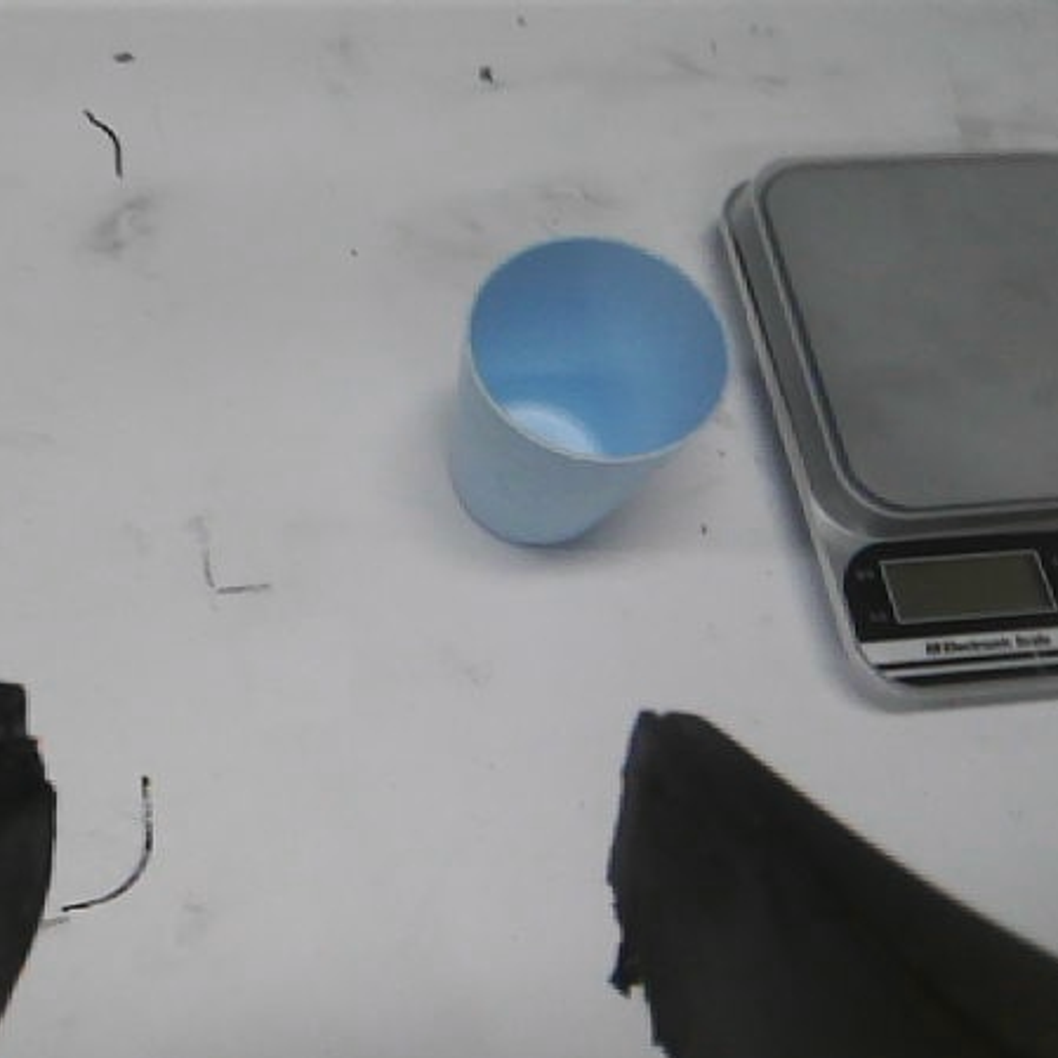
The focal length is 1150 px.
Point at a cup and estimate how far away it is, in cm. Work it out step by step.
Pixel: (590, 347)
Edges: (457, 491), (672, 269)
Size in pixels = √((672 − 457)² + (491 − 269)²) = 309 px
Actual size ≈ 9.5 cm
Depth = focal length × actual size / size in pixels = 1150 × 9.5 / 309 = 35.4 cm
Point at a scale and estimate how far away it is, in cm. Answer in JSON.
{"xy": [927, 295], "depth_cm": 39.5}
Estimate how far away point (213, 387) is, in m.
0.400
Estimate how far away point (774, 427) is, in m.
0.413
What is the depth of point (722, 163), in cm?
46.5
